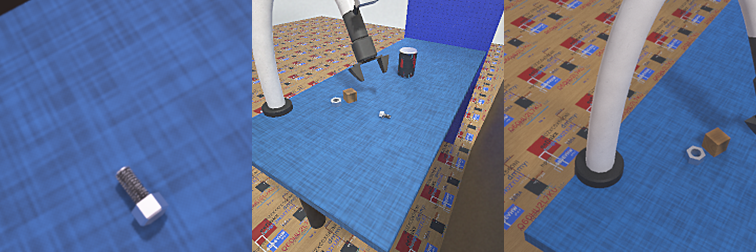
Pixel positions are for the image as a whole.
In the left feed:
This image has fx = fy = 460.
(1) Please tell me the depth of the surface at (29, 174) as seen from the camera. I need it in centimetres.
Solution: 31.5 cm
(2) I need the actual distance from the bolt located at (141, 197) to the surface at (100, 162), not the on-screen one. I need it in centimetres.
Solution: 4.2 cm
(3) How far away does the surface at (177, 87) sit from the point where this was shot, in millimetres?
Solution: 324 mm
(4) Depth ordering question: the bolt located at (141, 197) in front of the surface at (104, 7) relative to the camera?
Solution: yes
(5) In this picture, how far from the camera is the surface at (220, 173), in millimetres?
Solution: 299 mm
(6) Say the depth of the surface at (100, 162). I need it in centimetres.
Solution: 31.2 cm
